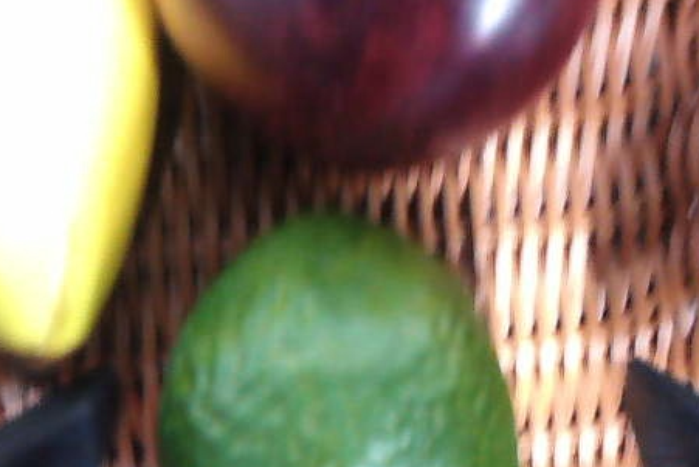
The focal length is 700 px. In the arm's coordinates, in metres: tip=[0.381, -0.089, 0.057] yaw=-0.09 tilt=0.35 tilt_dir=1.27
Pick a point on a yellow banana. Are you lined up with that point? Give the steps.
Yellow banana: at (14, 73)
Spot straight below the gripper: (378, 380)
Error right in the picture: about -0.054 m
Error up in the picture: about 0.049 m
Picture right, in the arm's axes = (cos(yaw), sin(yaw)) = (cos(-0.09), sin(-0.09)) = (0.996, -0.090)
Picture up, in the arm's axes = (-sin(yaw), cos(yaw)) = (0.090, 0.996)
Move = error right * picture right + error up * picture up = -0.054 * (0.996, -0.090) + 0.049 * (0.090, 0.996) = (-0.049, 0.054) m
New position = tip + move = (0.381, -0.089) + (-0.049, 0.054) = (0.332, -0.035) m
Distance to move = sqrt((-0.049)^2 + 0.054^2) = 0.073 m
Lined up (within 0.02 m)? 0.073 >= 0.02, so no
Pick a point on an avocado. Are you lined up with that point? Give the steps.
Avocado: at (338, 413)
Spot straight below the gripper: (378, 380)
Error right in the picture: about -0.007 m
Error up in the picture: about 0.002 m
Picture right, in the arm's axes = (cos(yaw), sin(yaw)) = (cos(-0.09), sin(-0.09)) = (0.996, -0.090)
Picture up, in the arm's axes = (-sin(yaw), cos(yaw)) = (0.090, 0.996)
Move = error right * picture right + error up * picture up = -0.007 * (0.996, -0.090) + 0.002 * (0.090, 0.996) = (-0.007, 0.003) m
New position = tip + move = (0.381, -0.089) + (-0.007, 0.003) = (0.374, -0.086) m
Distance to move = sqrt((-0.007)^2 + 0.003^2) = 0.008 m
Lined up (within 0.02 m)? 0.008 < 0.02, so yes
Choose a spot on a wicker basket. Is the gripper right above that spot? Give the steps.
Wicker basket: at (671, 149)
Spot straight below the gripper: (378, 380)
Error right in the picture: about 0.062 m
Error up in the picture: about 0.042 m
Picture right, in the arm's axes = (cos(yaw), sin(yaw)) = (cos(-0.09), sin(-0.09)) = (0.996, -0.090)
Picture up, in the arm's axes = (-sin(yaw), cos(yaw)) = (0.090, 0.996)
Move = error right * picture right + error up * picture up = 0.062 * (0.996, -0.090) + 0.042 * (0.090, 0.996) = (0.066, 0.036) m
New position = tip + move = (0.381, -0.089) + (0.066, 0.036) = (0.447, -0.053) m
Distance to move = sqrt(0.066^2 + 0.036^2) = 0.075 m
Lined up (within 0.02 m)? 0.075 >= 0.02, so no
